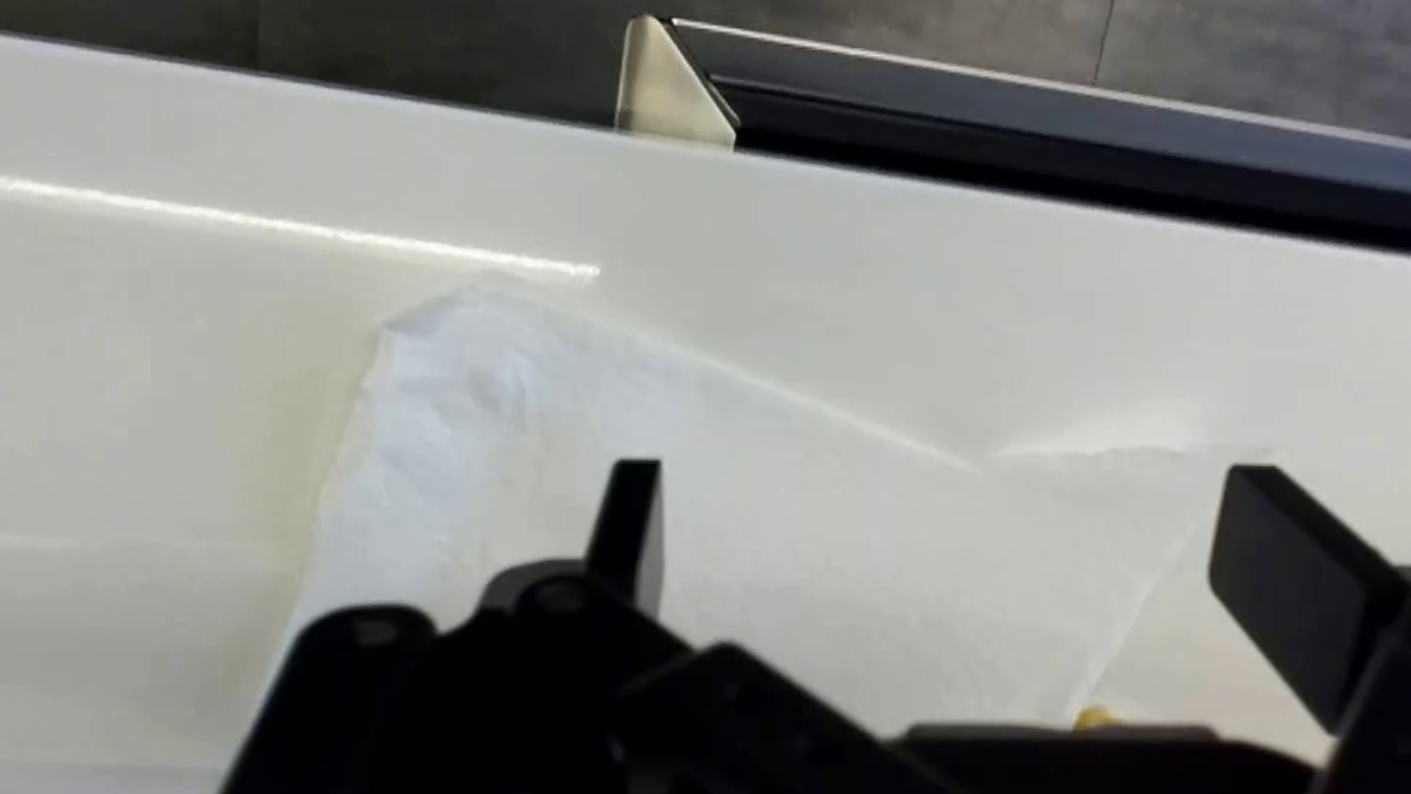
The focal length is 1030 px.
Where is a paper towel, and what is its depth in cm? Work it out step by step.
Position in the image: (932, 579)
Endpoints: (343, 446), (1146, 592)
Apparent span = sqrt((1146 - 343)**2 + (592 - 446)**2) = 816 px
Physical span ~ 29.3 cm
Depth = focal length * physical span / apparent span = 1030 * 29.3 / 816 = 37.0 cm
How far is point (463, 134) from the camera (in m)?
0.33
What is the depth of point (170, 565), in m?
0.36
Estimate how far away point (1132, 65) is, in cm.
137.7
